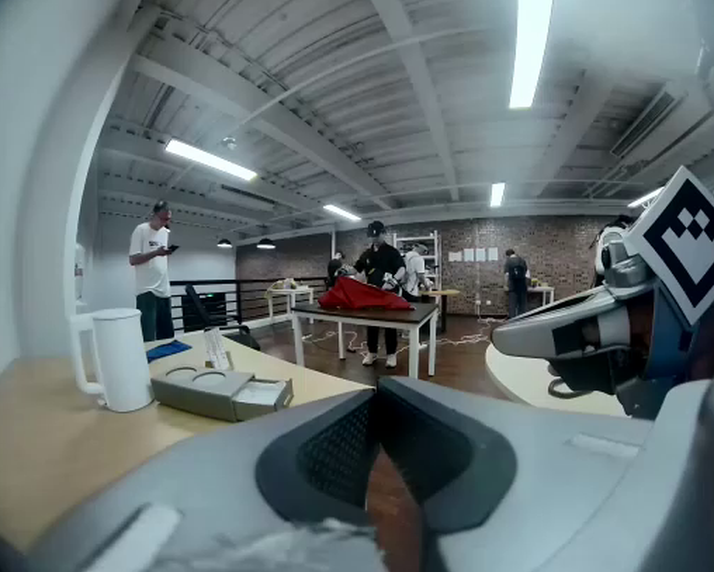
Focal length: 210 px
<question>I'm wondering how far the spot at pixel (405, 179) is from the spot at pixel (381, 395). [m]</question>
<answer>4.501 metres</answer>
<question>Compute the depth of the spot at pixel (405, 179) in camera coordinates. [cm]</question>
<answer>389.5 centimetres</answer>
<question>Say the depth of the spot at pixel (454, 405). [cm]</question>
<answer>7.1 centimetres</answer>
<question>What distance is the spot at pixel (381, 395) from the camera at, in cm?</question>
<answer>10.1 centimetres</answer>
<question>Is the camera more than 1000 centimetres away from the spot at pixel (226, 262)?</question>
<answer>Nope</answer>
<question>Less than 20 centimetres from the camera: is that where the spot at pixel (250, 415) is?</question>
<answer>Nope</answer>
